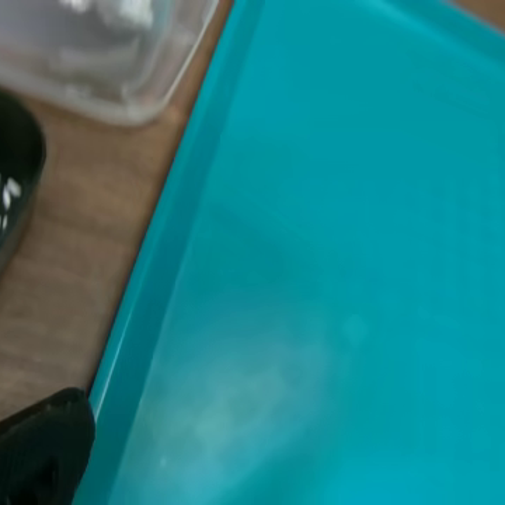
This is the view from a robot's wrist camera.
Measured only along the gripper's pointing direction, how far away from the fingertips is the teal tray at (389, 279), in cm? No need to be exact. 13
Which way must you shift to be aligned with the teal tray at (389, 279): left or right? right
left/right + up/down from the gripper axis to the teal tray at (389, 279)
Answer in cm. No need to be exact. 4 to the right / 4 down
